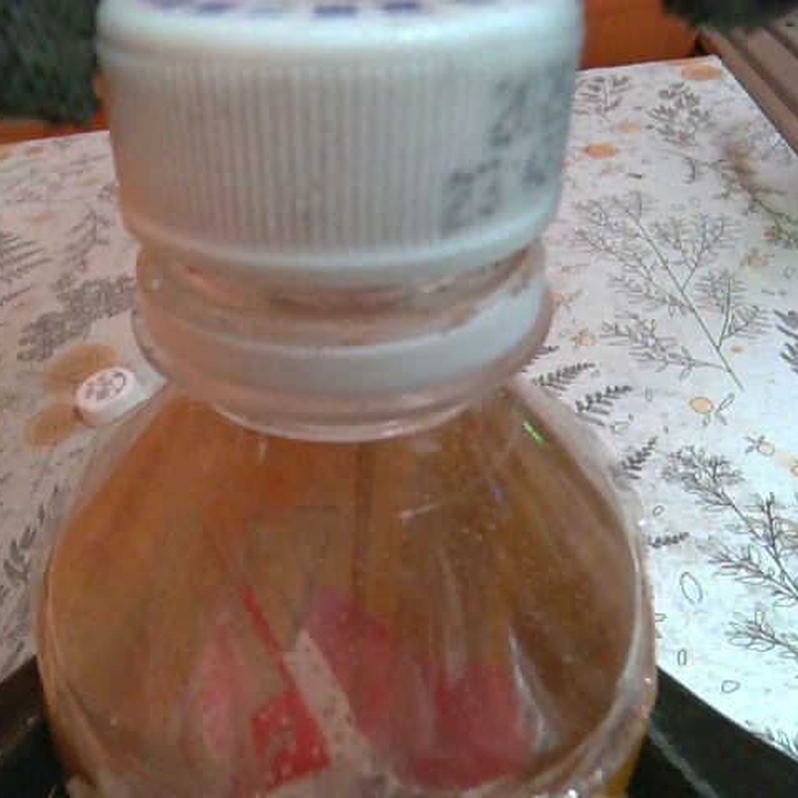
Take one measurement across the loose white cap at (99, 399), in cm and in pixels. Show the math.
Actual size ≈ 2.9 cm
Opposite edges: (79, 411), (135, 379)
Size in the image = sqrt((135 - 79)^2 + (411 - 379)^2) = 64 px
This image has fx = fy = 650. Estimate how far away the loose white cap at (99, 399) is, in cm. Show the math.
Depth = focal length * actual size / size in the image = 650 * 2.9 / 64 = 29.5 cm
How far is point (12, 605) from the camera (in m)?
0.239
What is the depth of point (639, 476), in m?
0.232
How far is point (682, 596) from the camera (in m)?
0.197
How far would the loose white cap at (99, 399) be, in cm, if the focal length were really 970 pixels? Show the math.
Depth = focal length * actual size / size in the image = 970 * 2.9 / 64 = 44.0 cm
